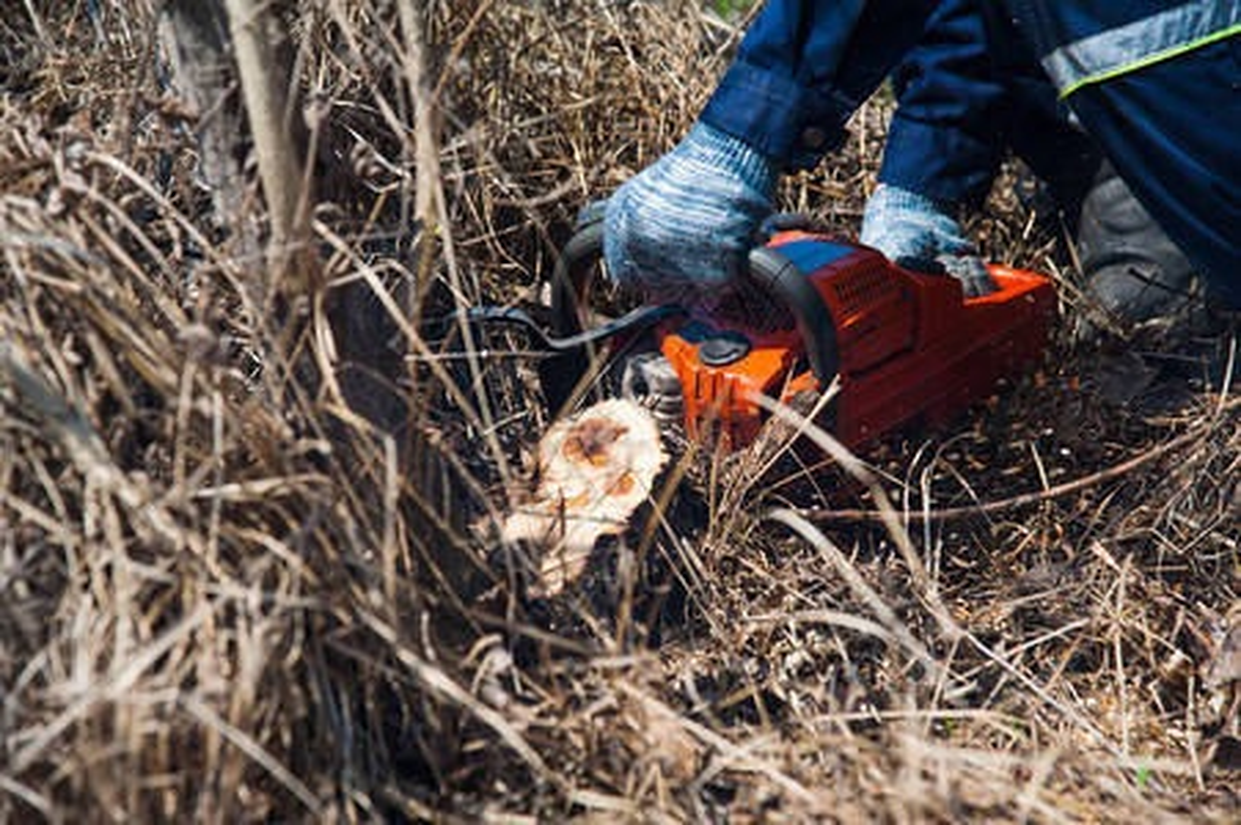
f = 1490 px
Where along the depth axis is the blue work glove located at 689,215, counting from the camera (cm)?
That's 127.7 centimeters.

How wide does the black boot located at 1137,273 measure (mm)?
About 131 millimeters across.

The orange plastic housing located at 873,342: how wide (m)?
roughly 0.178 meters

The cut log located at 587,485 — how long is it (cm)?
I make the cut log located at 587,485 about 16.0 centimeters.

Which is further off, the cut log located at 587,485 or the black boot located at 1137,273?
I'd go with the black boot.

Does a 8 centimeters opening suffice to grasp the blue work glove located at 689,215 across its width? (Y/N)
N

